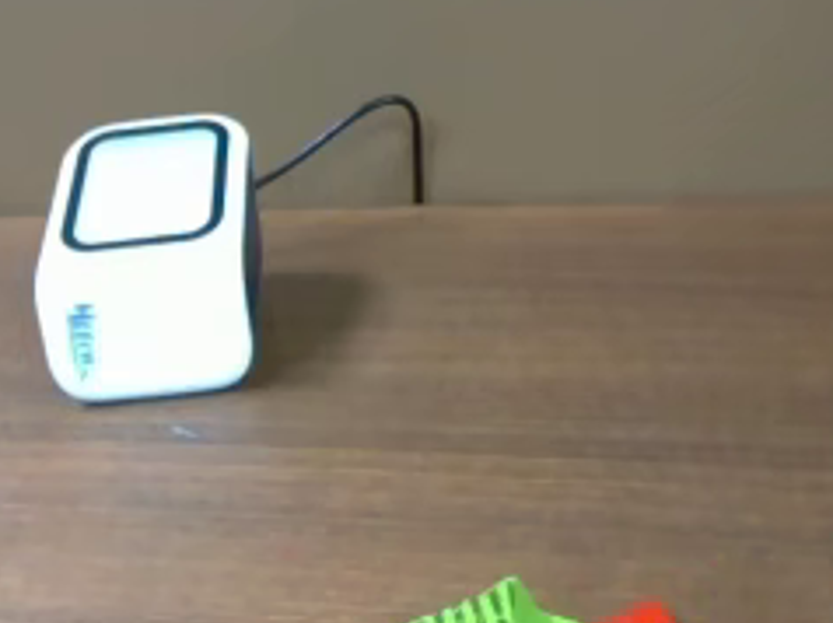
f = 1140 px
How broad is the white barcode scanner seen at (145,274)?
A) 4.5 centimetres
B) 9.3 centimetres
B
